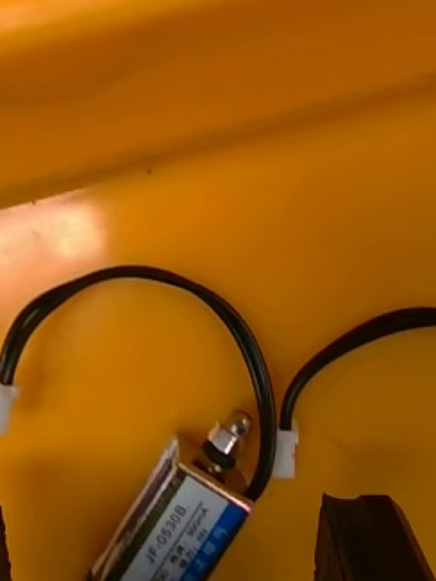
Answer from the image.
Operator: At what distance from the camera does pixel x=47, y=424 appear?
Robot: 12.2 cm
Operator: By what amount is pixel x=379, y=50 deeper than pixel x=133, y=47?
Robot: 2.6 cm
Operator: What is the distance between the camera and pixel x=122, y=283?
Robot: 12.2 cm
Operator: Give the depth of pixel x=304, y=256 relative to the camera.
Robot: 12.4 cm
Operator: From where this photo was taken, how far away is pixel x=70, y=45?
Robot: 5.9 cm
